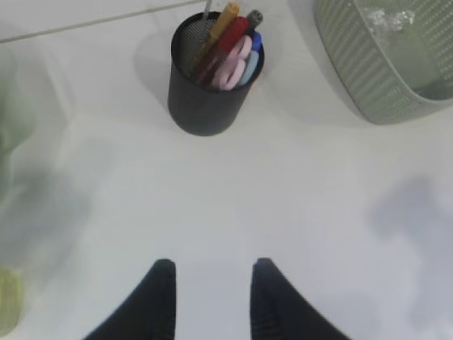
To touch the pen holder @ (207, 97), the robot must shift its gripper 4 mm left, 17 mm up and 246 mm forward.
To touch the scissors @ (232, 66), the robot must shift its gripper 18 mm right, 41 mm up and 255 mm forward.
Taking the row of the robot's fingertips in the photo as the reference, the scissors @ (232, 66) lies above it.
